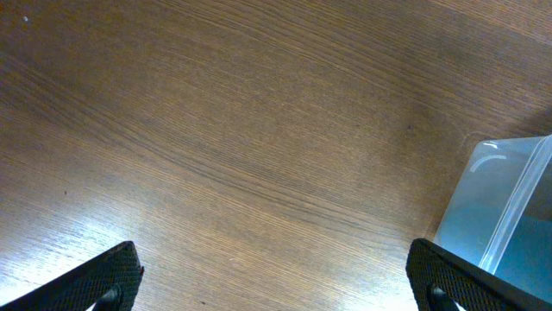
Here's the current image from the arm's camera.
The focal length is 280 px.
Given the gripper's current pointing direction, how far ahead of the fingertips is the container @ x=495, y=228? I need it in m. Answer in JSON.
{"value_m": 0.09}
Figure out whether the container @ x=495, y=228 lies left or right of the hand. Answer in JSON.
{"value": "right"}
